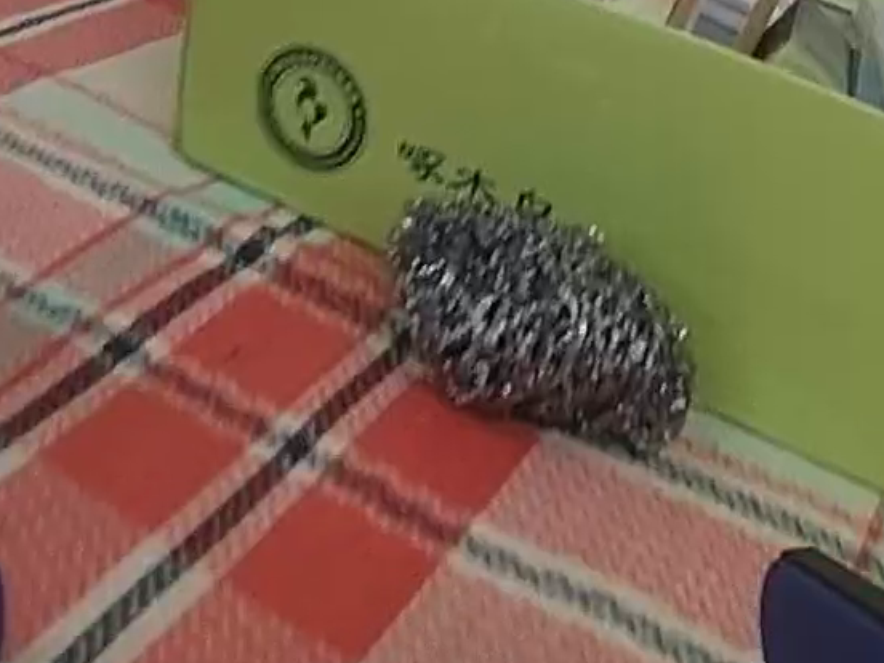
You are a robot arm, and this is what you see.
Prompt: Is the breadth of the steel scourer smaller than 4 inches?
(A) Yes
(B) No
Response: A

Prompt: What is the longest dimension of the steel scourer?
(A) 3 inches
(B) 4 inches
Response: A

